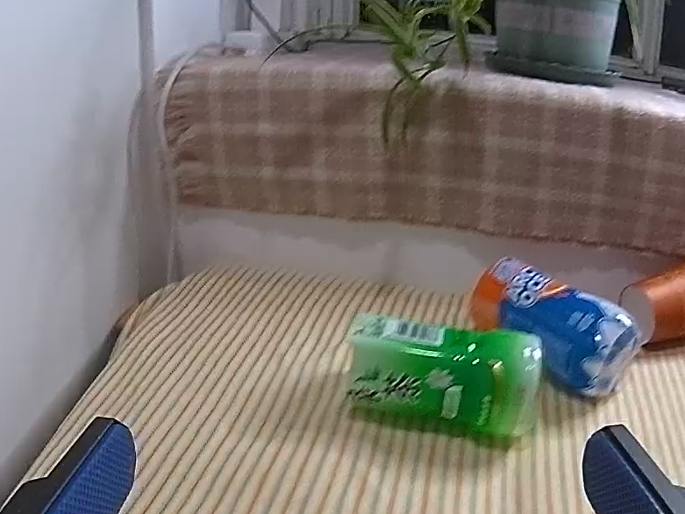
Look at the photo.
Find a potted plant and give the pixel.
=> x=560, y=13
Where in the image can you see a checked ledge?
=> x=529, y=167
